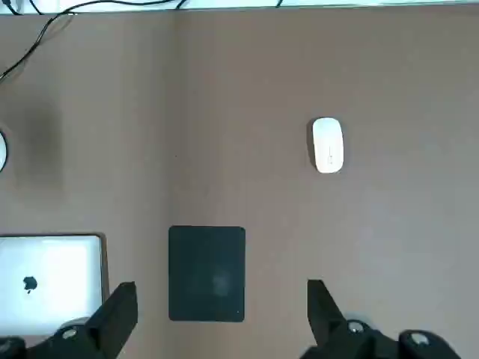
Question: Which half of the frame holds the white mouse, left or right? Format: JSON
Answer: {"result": "right"}

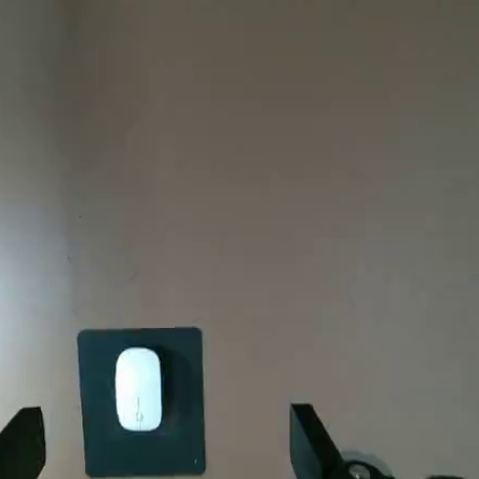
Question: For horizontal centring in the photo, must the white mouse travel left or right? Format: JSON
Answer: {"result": "right"}

